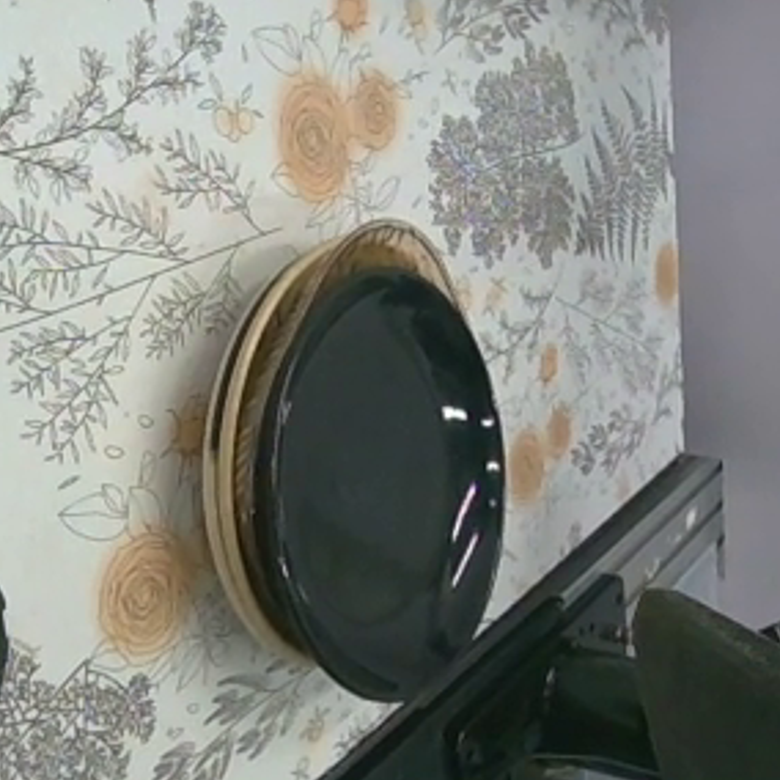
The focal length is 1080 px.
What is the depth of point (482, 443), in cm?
42.2
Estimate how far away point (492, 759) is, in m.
0.519
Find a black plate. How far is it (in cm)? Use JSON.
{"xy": [377, 512], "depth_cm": 38.4}
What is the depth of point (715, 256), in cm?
72.9
